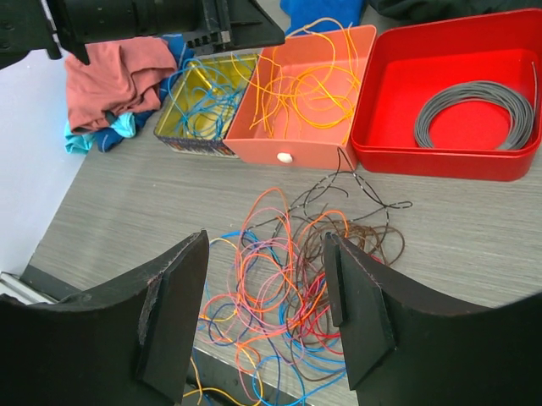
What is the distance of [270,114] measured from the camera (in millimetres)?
547

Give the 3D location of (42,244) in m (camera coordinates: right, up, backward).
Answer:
(-0.486, -0.090, -0.696)

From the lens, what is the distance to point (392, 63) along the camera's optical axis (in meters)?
0.475

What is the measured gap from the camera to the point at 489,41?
407mm

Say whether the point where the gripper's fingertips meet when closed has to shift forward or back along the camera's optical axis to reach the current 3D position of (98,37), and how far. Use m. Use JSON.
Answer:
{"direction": "forward", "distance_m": 0.117}

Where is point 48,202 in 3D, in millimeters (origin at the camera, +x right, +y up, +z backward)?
(-525, 0, -772)

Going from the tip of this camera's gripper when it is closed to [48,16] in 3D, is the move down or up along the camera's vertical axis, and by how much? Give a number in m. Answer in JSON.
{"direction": "up", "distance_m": 0.160}

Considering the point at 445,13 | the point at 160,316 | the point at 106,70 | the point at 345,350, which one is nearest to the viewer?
the point at 160,316

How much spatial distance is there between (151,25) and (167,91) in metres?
0.451

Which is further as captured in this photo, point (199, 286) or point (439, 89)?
point (439, 89)

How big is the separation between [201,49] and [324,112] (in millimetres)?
229

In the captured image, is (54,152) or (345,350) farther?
(54,152)

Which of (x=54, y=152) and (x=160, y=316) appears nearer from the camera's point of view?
(x=160, y=316)

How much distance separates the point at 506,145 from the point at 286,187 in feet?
0.875

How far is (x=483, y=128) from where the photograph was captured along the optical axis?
0.384 meters

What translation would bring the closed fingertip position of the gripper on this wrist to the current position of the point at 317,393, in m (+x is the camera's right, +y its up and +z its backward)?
(0.051, -0.188, -0.204)

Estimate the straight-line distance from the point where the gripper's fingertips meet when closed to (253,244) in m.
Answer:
0.315

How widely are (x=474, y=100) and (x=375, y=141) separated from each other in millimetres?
125

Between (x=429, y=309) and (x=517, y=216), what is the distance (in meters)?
0.349

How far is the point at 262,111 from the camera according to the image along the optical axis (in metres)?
0.551

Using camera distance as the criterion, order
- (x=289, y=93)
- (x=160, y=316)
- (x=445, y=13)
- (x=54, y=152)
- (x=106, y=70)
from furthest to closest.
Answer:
1. (x=54, y=152)
2. (x=106, y=70)
3. (x=289, y=93)
4. (x=445, y=13)
5. (x=160, y=316)

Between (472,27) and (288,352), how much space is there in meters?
0.445

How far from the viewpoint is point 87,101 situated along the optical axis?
65.7cm

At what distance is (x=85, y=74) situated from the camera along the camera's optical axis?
0.662 metres

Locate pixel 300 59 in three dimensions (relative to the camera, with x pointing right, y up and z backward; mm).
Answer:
(46, 238, -550)

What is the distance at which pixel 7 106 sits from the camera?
0.681m

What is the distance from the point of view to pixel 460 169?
36.0 cm
